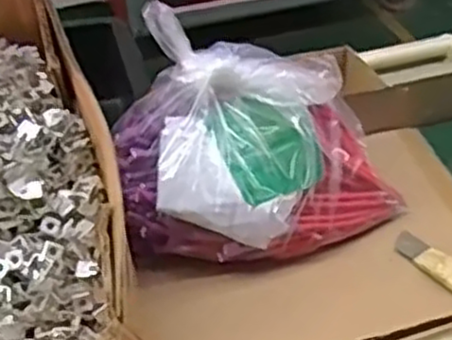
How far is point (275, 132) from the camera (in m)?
0.417
